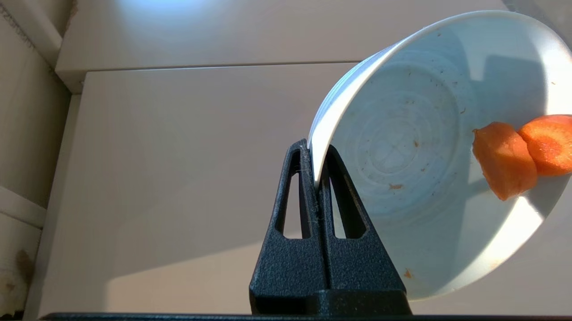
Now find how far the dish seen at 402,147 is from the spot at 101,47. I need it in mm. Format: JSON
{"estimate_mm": 375}
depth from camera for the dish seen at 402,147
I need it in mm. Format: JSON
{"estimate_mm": 172}
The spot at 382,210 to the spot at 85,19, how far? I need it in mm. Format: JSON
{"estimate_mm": 436}
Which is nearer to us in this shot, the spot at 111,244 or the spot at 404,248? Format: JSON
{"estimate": "spot at 404,248"}
